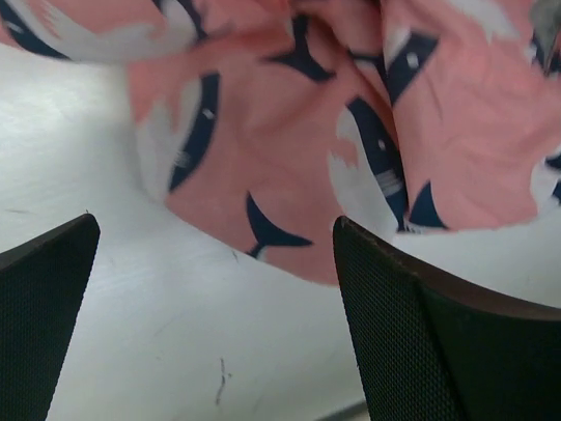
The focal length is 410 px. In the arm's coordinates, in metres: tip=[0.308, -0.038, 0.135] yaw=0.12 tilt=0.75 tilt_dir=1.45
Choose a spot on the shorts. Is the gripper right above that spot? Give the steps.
Shorts: at (312, 89)
Going straight down, the gripper lands at: (185, 178)
Offset right in the picture ≈ 0.069 m
Offset up in the picture ≈ 0.051 m
Picture right, in the arm's axes = (cos(yaw), sin(yaw)) = (cos(0.12), sin(0.12)) = (0.993, 0.120)
Picture up, in the arm's axes = (-sin(yaw), cos(yaw)) = (-0.120, 0.993)
Move = offset right × picture right + offset up × picture up = 0.069 × (0.993, 0.120) + 0.051 × (-0.120, 0.993) = (0.062, 0.059) m
Target = tip + move = (0.308, -0.038) + (0.062, 0.059) = (0.370, 0.021) m
Length of the move = √(0.062² + 0.059²) = 0.086 m
Lined up (within 0.02 m)? 0.086 ≥ 0.02, so no
